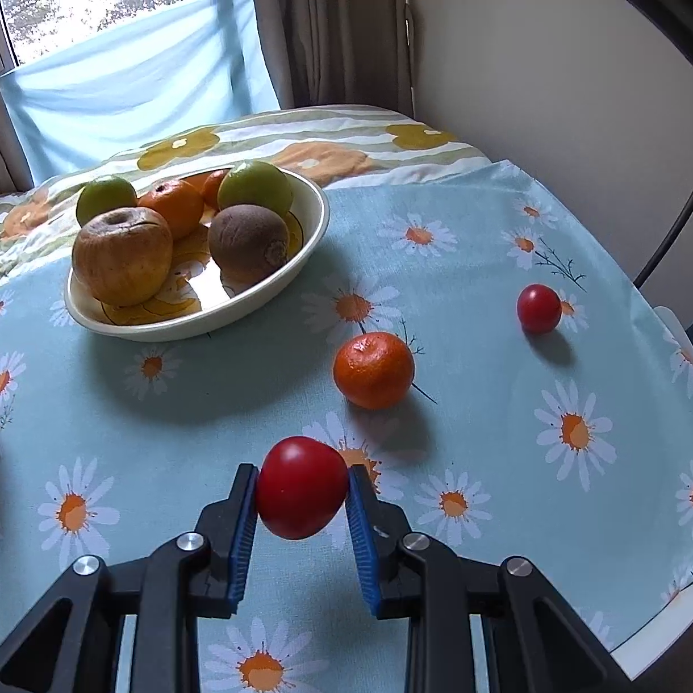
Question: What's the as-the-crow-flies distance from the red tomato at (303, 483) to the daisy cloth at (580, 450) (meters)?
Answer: 0.162 metres

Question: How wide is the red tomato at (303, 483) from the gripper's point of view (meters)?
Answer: 0.029 metres

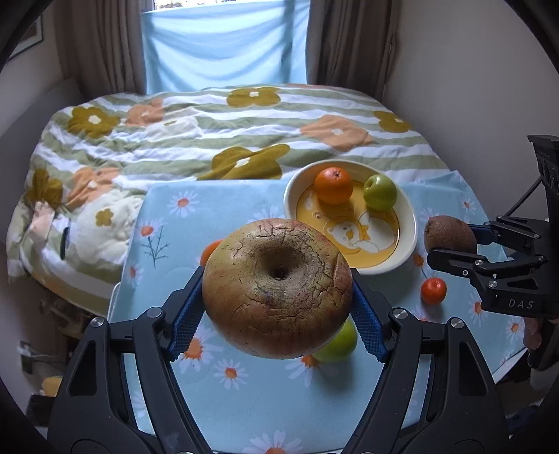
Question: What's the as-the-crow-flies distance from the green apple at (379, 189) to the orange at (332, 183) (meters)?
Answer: 0.071 metres

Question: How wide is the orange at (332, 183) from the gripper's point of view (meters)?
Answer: 0.057 metres

